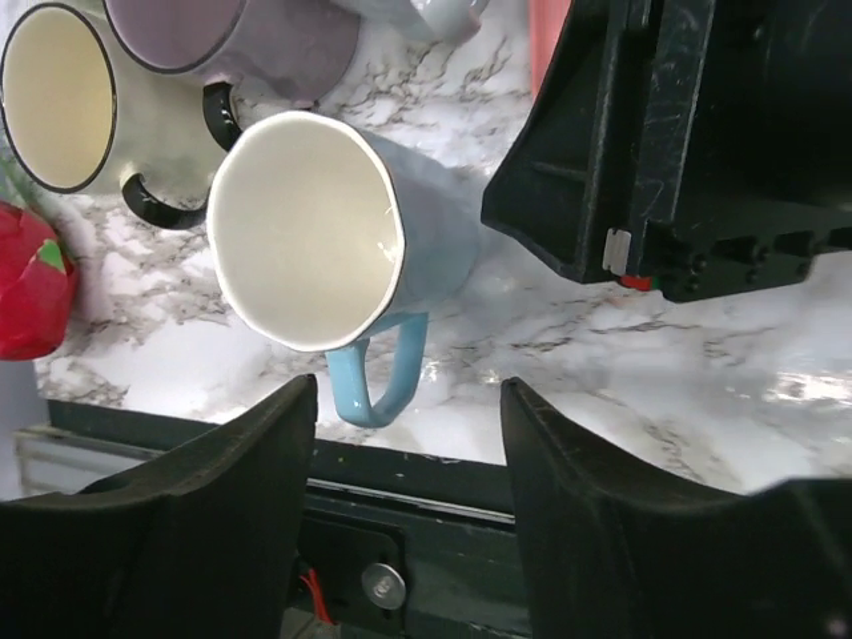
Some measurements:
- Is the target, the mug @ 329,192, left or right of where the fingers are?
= left
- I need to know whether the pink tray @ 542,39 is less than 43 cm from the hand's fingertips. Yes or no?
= yes
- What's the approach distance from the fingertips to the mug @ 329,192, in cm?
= 9.1
